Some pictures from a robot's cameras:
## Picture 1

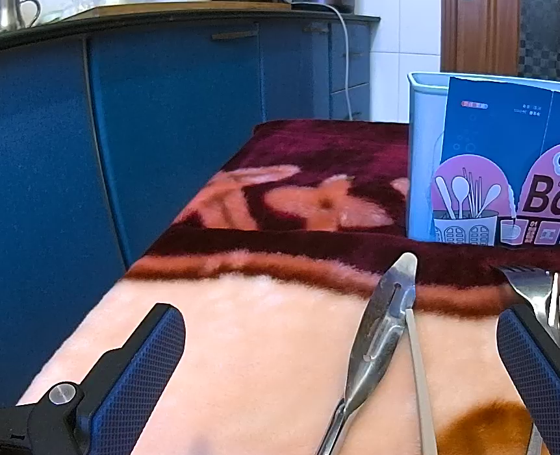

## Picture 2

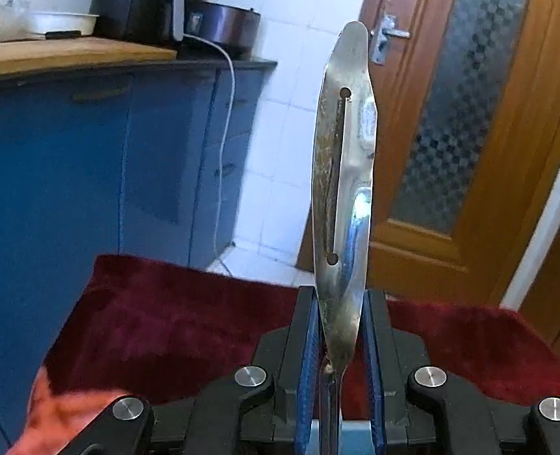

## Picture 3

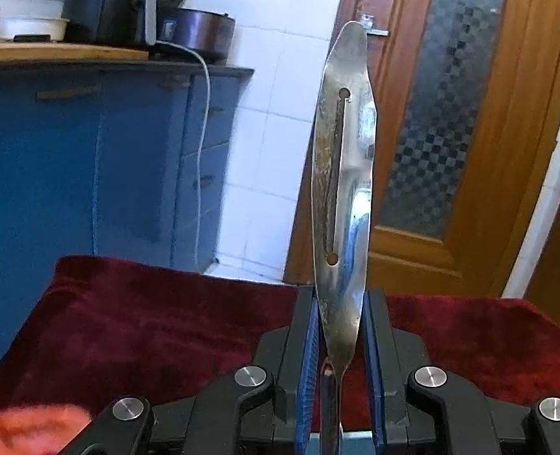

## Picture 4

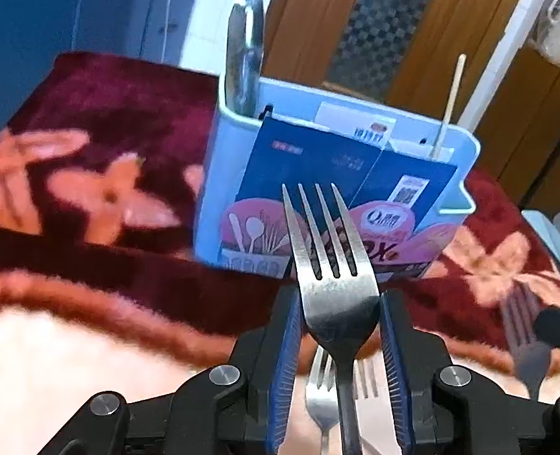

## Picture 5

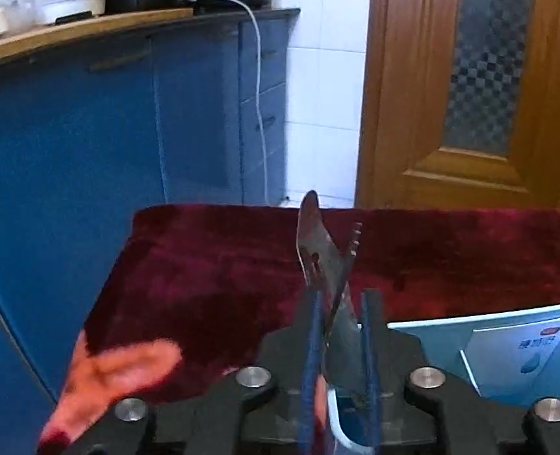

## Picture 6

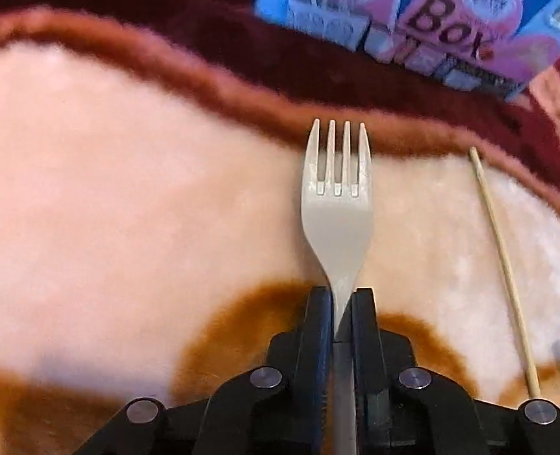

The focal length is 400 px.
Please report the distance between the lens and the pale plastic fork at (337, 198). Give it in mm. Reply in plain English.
The estimated depth of the pale plastic fork at (337, 198) from the camera is 142 millimetres.
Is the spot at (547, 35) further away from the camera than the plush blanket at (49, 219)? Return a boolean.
True
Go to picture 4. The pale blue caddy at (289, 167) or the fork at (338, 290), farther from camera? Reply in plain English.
Of the two, the pale blue caddy at (289, 167) and the fork at (338, 290), the farther is the pale blue caddy.
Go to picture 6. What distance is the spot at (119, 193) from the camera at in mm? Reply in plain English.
The spot at (119, 193) is at a depth of 135 millimetres.
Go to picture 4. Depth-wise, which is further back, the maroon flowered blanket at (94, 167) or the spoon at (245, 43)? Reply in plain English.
Of the maroon flowered blanket at (94, 167) and the spoon at (245, 43), the more distant from the viewpoint is the maroon flowered blanket.
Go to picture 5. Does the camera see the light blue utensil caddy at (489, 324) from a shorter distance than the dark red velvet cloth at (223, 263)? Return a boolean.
True
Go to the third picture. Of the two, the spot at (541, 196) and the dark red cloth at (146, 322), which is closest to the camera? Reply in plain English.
Measured from the camera, the closer of the spot at (541, 196) and the dark red cloth at (146, 322) is the dark red cloth at (146, 322).
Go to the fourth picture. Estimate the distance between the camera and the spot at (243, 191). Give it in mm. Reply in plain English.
Relative to the camera, the spot at (243, 191) sits at a depth of 219 millimetres.
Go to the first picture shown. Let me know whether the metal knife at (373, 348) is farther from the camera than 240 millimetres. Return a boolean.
False
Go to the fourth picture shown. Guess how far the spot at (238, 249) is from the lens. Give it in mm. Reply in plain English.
The spot at (238, 249) has a depth from the camera of 247 millimetres.
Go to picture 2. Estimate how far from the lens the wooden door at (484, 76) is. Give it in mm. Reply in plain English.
Along the camera's viewing axis, the wooden door at (484, 76) is 1184 millimetres out.
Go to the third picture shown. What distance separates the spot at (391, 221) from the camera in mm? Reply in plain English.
Along the camera's viewing axis, the spot at (391, 221) is 1427 millimetres out.
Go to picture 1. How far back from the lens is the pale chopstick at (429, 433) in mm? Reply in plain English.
From the lens, the pale chopstick at (429, 433) is about 132 millimetres away.
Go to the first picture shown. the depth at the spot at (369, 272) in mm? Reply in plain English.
Seen from the camera, the spot at (369, 272) lies at a depth of 234 millimetres.
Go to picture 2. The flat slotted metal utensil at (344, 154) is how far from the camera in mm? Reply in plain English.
From the lens, the flat slotted metal utensil at (344, 154) is about 115 millimetres away.
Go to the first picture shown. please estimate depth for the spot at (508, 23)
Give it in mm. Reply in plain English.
The spot at (508, 23) has a depth from the camera of 1146 millimetres.
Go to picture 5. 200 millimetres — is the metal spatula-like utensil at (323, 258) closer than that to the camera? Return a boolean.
True
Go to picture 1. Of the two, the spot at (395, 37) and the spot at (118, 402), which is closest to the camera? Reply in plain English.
Depth-wise, of the spot at (395, 37) and the spot at (118, 402), the nearer is the spot at (118, 402).
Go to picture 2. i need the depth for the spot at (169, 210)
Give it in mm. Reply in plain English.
In camera coordinates, the spot at (169, 210) has a depth of 1100 millimetres.
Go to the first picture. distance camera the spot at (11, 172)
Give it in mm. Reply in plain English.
The estimated depth of the spot at (11, 172) from the camera is 479 millimetres.
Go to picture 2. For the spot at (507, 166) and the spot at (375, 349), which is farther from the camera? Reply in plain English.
Out of the spot at (507, 166) and the spot at (375, 349), the one further from the camera is the spot at (507, 166).
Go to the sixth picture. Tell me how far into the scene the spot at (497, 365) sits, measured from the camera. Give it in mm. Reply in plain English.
The estimated depth of the spot at (497, 365) from the camera is 144 millimetres.
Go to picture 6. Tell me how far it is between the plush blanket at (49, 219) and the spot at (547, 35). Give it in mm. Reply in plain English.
The spot at (547, 35) lies at a distance from the plush blanket at (49, 219) of about 259 millimetres.
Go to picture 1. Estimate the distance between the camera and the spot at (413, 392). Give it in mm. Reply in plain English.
The spot at (413, 392) appears at a camera distance of 153 millimetres.
